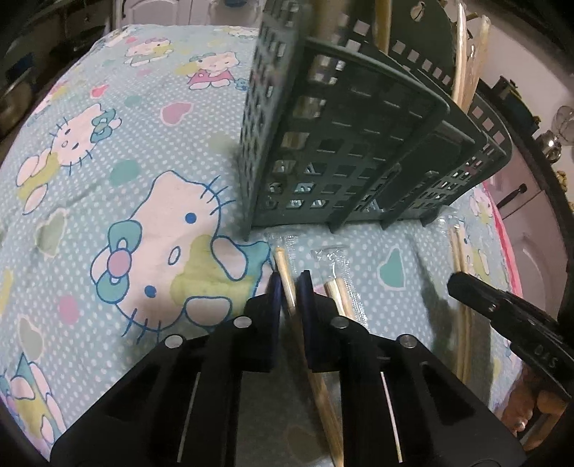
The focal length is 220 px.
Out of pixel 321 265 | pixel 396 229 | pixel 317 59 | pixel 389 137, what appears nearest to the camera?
pixel 317 59

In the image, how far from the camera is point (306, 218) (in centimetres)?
12.9

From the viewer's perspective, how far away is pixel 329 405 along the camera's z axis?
0.283 feet

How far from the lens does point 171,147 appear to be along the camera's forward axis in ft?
0.450

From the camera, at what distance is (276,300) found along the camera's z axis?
0.095 meters

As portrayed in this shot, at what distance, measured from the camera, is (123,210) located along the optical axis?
0.107 m

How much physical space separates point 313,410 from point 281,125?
5.23 inches

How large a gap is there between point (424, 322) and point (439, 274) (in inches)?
2.01

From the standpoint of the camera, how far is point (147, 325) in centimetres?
8.7

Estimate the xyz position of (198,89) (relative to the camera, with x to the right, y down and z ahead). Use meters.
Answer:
(-0.088, -0.139, 0.177)

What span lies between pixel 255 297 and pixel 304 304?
0.87 inches

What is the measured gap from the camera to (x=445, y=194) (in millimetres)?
139

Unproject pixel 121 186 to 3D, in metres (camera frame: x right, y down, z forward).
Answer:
(-0.108, -0.028, 0.113)

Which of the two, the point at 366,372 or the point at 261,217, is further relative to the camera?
the point at 261,217

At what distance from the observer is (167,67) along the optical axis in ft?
0.616

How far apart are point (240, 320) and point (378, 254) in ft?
0.353

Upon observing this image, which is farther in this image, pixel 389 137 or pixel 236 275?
pixel 236 275

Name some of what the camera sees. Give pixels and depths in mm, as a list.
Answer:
- dark green slotted utensil holder [344, 143]: 77 mm
